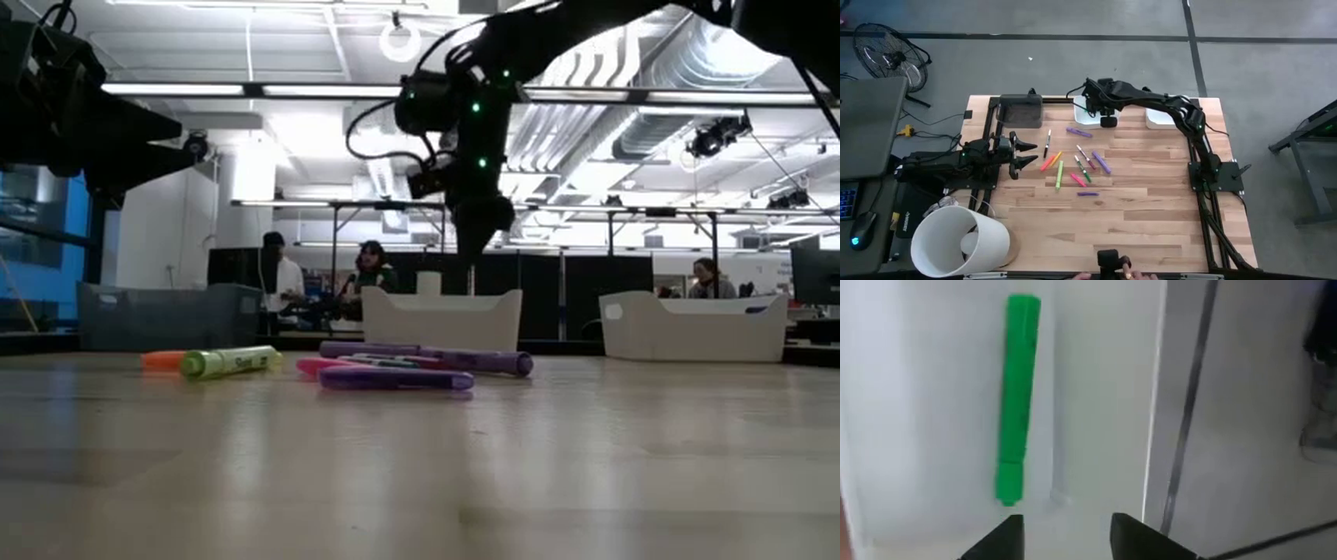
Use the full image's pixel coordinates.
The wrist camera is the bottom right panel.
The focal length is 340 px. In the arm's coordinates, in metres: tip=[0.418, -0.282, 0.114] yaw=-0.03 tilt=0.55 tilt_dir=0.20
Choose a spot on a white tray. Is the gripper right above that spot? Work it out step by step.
White tray: at (898, 428)
Where the gripper would land: (959, 460)
Gap right in the picture ≈ -0.033 m
Gap up in the picture ≈ 0.021 m
Picture right, in the arm's axes = (cos(yaw), sin(yaw)) = (cos(-0.03), sin(-0.03)) = (1.000, -0.030)
Picture up, in the arm's axes = (-sin(yaw), cos(yaw)) = (0.030, 1.000)
Move = gap right · picture right + gap up · picture up = -0.033 · (1.000, -0.030) + 0.021 · (0.030, 1.000) = (-0.032, 0.022) m
Goal = tip + move = (0.418, -0.282) + (-0.032, 0.022) = (0.386, -0.260) m
Length of the move = √((-0.032)² + 0.022²) = 0.039 m
Lined up (within 0.02 m)? 0.039 ≥ 0.02, so no
